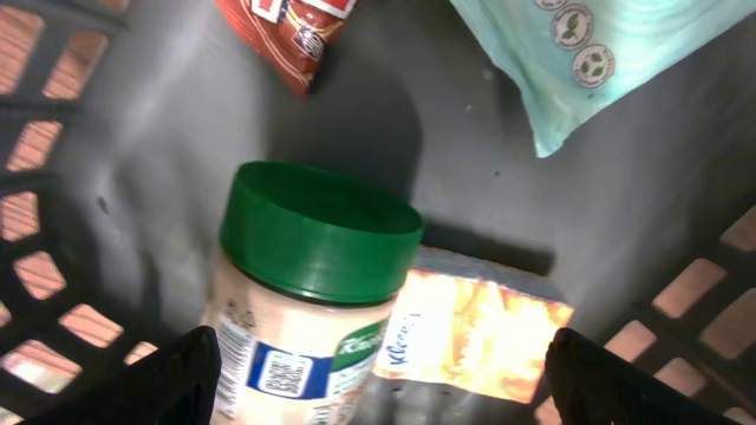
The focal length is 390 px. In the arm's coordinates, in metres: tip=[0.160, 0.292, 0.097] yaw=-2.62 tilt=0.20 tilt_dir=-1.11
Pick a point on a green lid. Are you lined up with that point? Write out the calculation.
Green lid: at (321, 234)
Spot straight below the gripper: (376, 307)
Error right in the image ≈ -0.016 m
Error up in the image ≈ 0.025 m
Image right, in the arm's axes = (cos(yaw), sin(yaw)) = (cos(-2.62), sin(-2.62)) = (-0.867, -0.498)
Image up, in the arm's axes = (-sin(yaw), cos(yaw)) = (0.498, -0.867)
Move = error right × image right + error up × image up = -0.016 × (-0.867, -0.498) + 0.025 × (0.498, -0.867) = (0.026, -0.014) m
Goal = tip + move = (0.160, 0.292) + (0.026, -0.014) = (0.186, 0.278) m
Distance to move = √(0.026² + (-0.014)²) = 0.030 m
Lined up (within 0.02 m)? 0.030 ≥ 0.02, so no
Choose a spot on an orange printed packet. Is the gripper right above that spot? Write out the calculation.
Orange printed packet: at (481, 312)
Spot straight below the gripper: (376, 307)
Error right in the image ≈ 0.042 m
Error up in the image ≈ -0.019 m
Image right, in the arm's axes = (cos(yaw), sin(yaw)) = (cos(-2.62), sin(-2.62)) = (-0.867, -0.498)
Image up, in the arm's axes = (-sin(yaw), cos(yaw)) = (0.498, -0.867)
Move = error right × image right + error up × image up = 0.042 × (-0.867, -0.498) + (-0.019) × (0.498, -0.867) = (-0.046, -0.004) m
Goal = tip + move = (0.160, 0.292) + (-0.046, -0.004) = (0.114, 0.288) m
Distance to move = √((-0.046)² + (-0.004)²) = 0.046 m
Lined up (within 0.02 m)? 0.046 ≥ 0.02, so no
